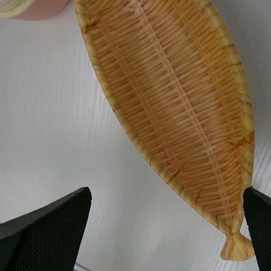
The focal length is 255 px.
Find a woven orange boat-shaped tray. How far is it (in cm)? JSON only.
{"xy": [172, 97], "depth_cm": 21.5}
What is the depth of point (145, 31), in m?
0.203
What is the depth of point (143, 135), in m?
0.216
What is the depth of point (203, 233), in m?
0.262
